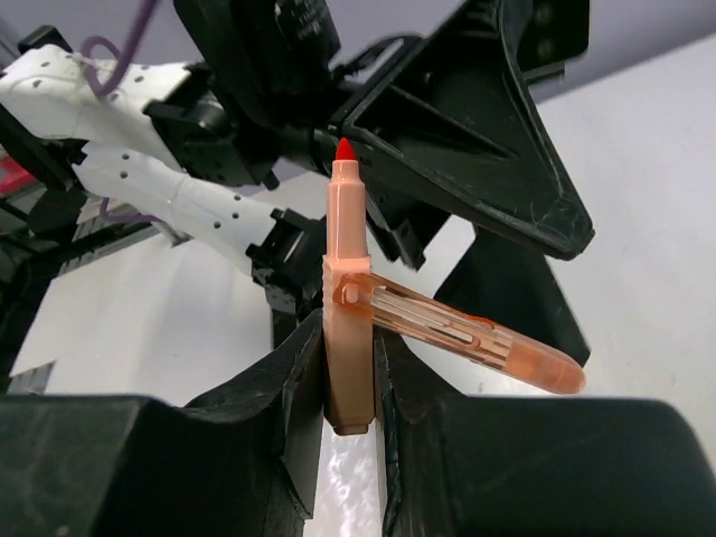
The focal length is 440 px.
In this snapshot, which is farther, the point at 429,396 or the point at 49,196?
the point at 49,196

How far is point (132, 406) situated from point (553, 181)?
4.76 inches

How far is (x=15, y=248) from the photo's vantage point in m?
2.415

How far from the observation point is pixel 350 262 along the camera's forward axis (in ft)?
0.376

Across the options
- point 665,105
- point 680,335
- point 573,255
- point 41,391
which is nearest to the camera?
point 573,255

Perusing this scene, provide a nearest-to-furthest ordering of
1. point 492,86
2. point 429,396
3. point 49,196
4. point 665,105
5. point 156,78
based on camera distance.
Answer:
point 429,396 → point 492,86 → point 156,78 → point 665,105 → point 49,196

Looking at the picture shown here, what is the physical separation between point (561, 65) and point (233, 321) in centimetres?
49.6

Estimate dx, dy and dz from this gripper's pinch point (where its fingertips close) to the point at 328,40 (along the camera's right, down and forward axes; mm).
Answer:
(-14, -130, 66)

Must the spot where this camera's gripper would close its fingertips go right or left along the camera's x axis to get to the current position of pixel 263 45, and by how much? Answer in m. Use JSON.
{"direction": "left", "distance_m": 0.042}

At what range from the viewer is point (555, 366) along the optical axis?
0.423 ft

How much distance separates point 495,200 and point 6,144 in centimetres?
45.2

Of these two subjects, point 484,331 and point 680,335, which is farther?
point 680,335

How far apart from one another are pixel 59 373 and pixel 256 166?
0.594 metres

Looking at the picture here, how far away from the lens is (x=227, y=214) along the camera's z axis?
421 mm

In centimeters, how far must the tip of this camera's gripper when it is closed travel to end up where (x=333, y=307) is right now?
3.5

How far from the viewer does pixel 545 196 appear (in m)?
0.123

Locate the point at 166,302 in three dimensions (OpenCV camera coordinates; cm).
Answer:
(-30.7, 5.7, 66.6)

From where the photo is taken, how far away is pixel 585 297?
439 mm

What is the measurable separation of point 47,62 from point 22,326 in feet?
8.466

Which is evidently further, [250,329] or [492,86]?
[250,329]

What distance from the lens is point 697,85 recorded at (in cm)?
55.5

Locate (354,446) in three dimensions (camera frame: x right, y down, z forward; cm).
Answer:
(-1.3, 17.7, 42.6)

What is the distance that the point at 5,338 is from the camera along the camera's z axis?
2.182m

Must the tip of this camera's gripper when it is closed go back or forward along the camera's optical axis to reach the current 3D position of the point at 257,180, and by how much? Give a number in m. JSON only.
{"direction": "forward", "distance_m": 0.130}

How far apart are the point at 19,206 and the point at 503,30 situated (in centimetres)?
187.1

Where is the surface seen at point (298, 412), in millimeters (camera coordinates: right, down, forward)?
(-13, 27, 79)

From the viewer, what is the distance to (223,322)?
60.0 centimetres
